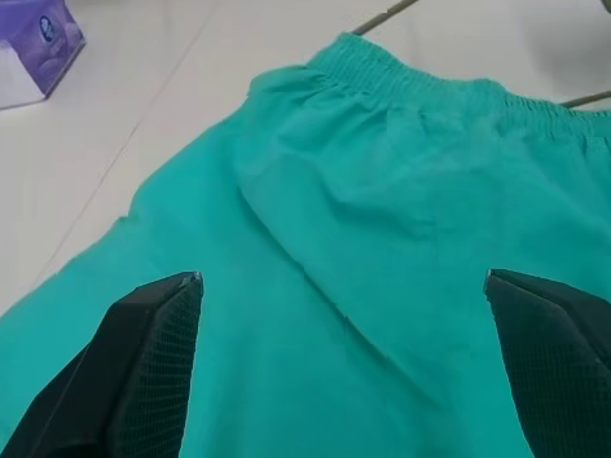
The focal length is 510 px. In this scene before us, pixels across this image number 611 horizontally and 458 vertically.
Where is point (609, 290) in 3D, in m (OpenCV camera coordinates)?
(0.111, 0.023, 0.185)

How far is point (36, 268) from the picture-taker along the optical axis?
0.29m

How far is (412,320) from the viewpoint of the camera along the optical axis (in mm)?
194

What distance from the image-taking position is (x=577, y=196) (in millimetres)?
217

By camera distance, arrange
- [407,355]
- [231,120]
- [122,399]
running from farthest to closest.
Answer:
[231,120] → [407,355] → [122,399]

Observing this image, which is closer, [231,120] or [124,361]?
[124,361]

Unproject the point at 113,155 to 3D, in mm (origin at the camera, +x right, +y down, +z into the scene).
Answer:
(-135, -51, 358)

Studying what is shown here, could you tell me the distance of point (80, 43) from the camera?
1.651ft

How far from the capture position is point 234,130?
281 millimetres

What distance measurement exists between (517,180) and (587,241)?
0.127 feet

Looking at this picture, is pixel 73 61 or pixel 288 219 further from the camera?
pixel 73 61

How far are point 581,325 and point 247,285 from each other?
0.16 metres

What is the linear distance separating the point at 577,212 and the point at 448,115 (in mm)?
86

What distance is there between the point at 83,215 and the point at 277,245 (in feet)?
0.50

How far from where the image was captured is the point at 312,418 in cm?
17.9

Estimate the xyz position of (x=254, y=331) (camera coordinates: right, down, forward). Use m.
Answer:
(-0.021, 0.042, 0.207)

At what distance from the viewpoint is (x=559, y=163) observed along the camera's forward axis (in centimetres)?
23.1

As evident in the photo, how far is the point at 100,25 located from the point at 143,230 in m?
0.39

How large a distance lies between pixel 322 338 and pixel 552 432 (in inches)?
4.96

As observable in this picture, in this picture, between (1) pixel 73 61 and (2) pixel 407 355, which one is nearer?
(2) pixel 407 355

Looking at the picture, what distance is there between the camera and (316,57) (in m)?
0.31

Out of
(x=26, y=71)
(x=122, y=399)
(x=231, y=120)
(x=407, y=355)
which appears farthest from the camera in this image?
(x=26, y=71)

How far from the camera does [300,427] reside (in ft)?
0.58
